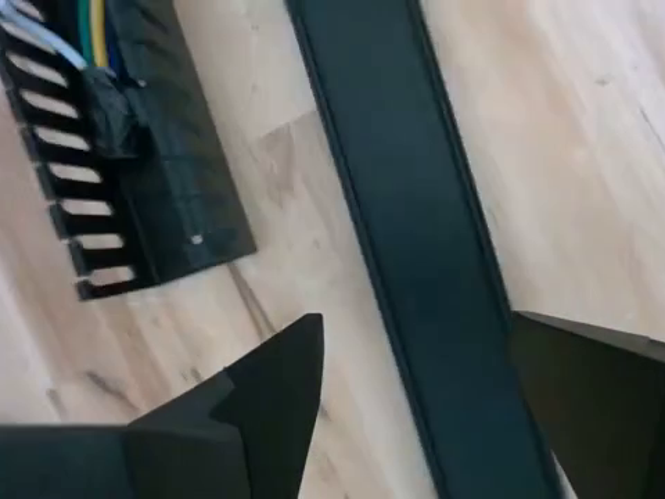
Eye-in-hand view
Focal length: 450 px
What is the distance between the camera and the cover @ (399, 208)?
Close to 0.186 metres.
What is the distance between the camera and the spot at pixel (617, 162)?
Close to 0.169 metres.
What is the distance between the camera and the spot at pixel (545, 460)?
Close to 0.180 metres.
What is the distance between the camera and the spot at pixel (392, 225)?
Close to 0.187 metres.
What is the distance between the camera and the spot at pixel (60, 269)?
Close to 0.217 metres.
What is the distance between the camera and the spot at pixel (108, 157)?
Close to 0.197 metres.
